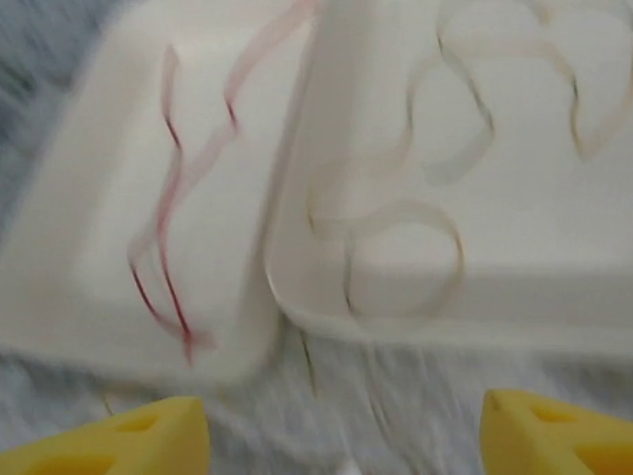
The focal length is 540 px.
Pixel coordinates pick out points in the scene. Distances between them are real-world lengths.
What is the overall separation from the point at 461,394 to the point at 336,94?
23.8 cm

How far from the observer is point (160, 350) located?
43.6 centimetres

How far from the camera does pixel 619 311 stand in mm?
302

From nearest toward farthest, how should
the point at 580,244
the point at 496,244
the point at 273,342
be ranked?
1. the point at 580,244
2. the point at 496,244
3. the point at 273,342

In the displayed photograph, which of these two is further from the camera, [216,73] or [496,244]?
[216,73]

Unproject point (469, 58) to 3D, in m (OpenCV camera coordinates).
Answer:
(0.123, -0.144, 0.421)

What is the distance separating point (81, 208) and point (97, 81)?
0.412 feet

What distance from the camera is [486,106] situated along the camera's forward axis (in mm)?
397

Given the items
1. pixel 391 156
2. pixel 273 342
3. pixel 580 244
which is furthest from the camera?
pixel 391 156

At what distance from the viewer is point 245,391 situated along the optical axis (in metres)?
0.39

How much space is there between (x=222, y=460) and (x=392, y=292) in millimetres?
165

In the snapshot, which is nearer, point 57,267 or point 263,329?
point 263,329

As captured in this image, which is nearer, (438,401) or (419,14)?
(438,401)

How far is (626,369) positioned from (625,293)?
4.3 cm

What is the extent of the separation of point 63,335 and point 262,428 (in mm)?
219

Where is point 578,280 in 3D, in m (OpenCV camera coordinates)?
(0.159, 0.026, 0.320)

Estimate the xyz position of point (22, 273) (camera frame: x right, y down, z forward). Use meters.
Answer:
(-0.253, 0.031, 0.471)

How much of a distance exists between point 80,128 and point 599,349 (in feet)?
1.54

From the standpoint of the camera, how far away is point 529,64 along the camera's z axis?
39.6 cm

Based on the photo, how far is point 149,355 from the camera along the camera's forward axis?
1.435 feet

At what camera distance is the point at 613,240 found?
319 millimetres

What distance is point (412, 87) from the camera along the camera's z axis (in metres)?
0.43

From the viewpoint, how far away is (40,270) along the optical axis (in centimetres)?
48.6
